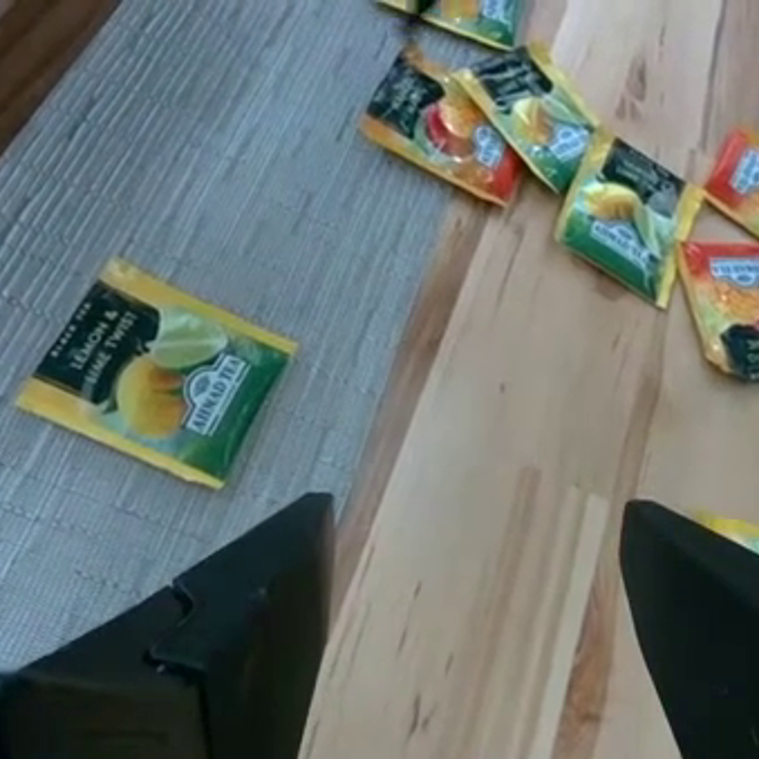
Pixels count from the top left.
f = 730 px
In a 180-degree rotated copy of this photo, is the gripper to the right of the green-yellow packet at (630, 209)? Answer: yes
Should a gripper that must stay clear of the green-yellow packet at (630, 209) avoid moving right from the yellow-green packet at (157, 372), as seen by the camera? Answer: yes
